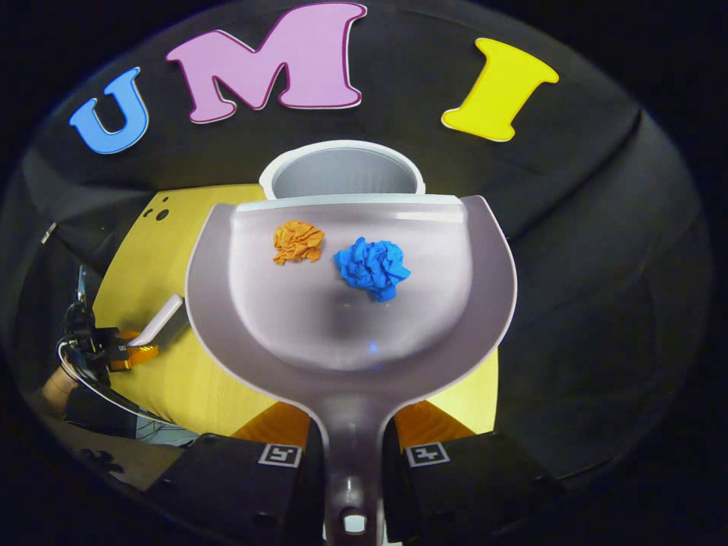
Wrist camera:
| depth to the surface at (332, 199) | 179 millimeters |
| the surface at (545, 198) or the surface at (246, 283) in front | the surface at (246, 283) |
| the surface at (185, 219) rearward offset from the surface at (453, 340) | 437 millimeters |
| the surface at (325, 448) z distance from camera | 76 millimeters |
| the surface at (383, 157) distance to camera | 378 millimeters |
